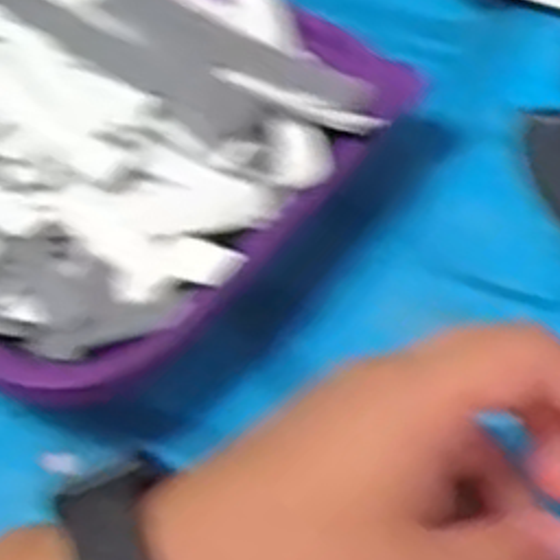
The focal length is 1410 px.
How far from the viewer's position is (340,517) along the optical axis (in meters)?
0.344

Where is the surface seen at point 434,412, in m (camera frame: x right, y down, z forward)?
(0.038, 0.032, 0.350)

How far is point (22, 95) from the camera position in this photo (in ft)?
1.619

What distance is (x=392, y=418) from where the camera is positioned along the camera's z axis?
1.143 ft

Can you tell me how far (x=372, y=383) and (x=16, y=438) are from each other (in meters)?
0.142

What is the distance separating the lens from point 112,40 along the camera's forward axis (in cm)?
49.7

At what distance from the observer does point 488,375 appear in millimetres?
352

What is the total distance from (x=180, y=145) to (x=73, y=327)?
0.246 feet

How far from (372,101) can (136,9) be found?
0.314 feet

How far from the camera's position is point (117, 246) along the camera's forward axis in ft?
1.498

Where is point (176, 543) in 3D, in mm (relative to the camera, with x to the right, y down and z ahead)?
(-25, 64, 347)

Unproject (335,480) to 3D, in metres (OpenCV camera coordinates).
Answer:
(0.014, 0.048, 0.345)

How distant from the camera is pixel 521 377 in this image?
35.6 cm

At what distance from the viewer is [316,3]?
22.34 inches

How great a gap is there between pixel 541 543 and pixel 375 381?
2.44 inches

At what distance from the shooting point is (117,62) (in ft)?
1.618
